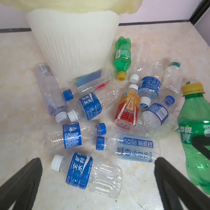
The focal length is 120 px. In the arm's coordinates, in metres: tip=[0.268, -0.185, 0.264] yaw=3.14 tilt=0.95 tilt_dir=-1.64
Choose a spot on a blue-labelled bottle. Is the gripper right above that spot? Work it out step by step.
Blue-labelled bottle: at (86, 171)
Going straight down, the gripper lands at: (86, 165)
Error right in the image ≈ -0.001 m
Error up in the image ≈ -0.011 m
Image right, in the arm's axes = (cos(yaw), sin(yaw)) = (cos(3.14), sin(3.14)) = (-1.000, 0.002)
Image up, in the arm's axes = (-sin(yaw), cos(yaw)) = (-0.002, -1.000)
Move = error right × image right + error up × image up = -0.001 × (-1.000, 0.002) + (-0.011) × (-0.002, -1.000) = (0.001, 0.011) m
Goal = tip + move = (0.268, -0.185) + (0.001, 0.011) = (0.269, -0.174) m
Length of the move = √(0.001² + 0.011²) = 0.011 m
Lined up (within 0.02 m)? 0.011 < 0.02, so yes
